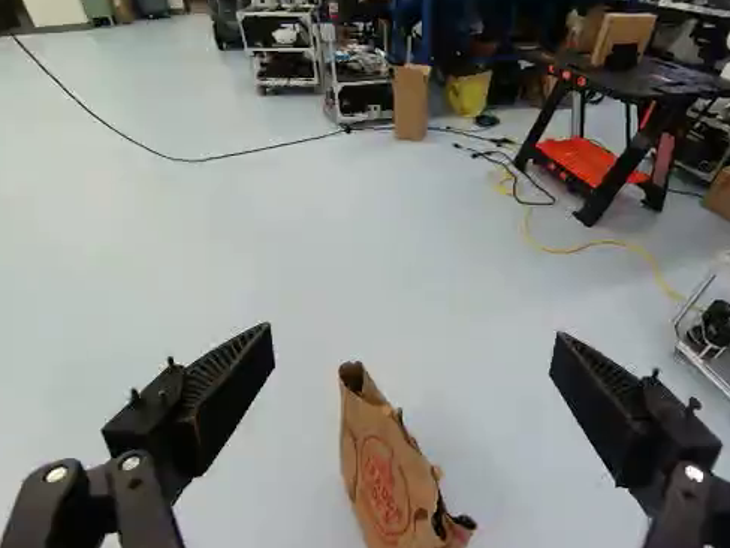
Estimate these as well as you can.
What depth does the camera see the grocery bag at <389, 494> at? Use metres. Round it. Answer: 0.71
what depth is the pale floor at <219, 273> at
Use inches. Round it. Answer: 62
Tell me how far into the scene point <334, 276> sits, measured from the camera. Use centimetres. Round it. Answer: 150
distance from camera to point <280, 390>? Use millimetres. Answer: 1139
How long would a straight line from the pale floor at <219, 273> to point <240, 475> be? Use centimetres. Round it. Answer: 84
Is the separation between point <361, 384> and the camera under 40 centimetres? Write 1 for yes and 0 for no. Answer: 0
